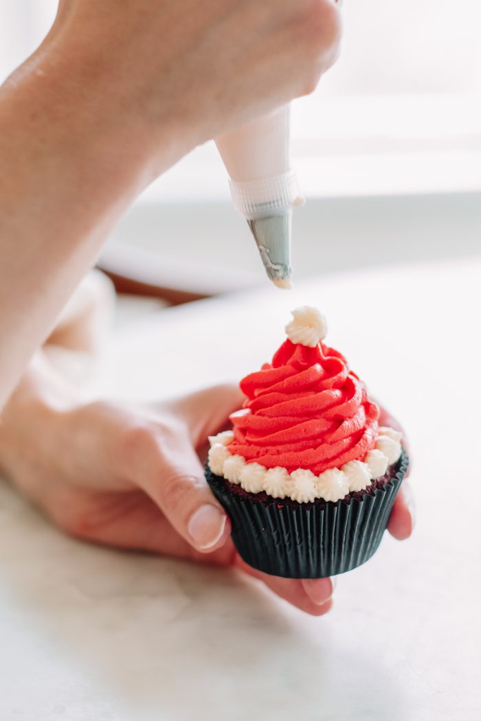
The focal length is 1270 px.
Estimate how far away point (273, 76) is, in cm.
34.9
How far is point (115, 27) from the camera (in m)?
0.341
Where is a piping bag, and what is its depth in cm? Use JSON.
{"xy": [264, 186], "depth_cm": 39.5}
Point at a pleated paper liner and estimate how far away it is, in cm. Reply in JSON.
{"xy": [308, 530], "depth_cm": 44.2}
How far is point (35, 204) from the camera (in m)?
0.343
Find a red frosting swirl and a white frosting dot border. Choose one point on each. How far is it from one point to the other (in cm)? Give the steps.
Red frosting swirl: pixel (305, 413), depth ≈ 45.1 cm
White frosting dot border: pixel (304, 476), depth ≈ 44.0 cm
Difference in the image plane ≈ 2.2 cm
Depth difference = 45.1 − 44.0 = 1.1 cm
Straight-line distance = √(difference in the image plane² + depth difference²) = √(2.2² + 1.1²) = 2.5 cm
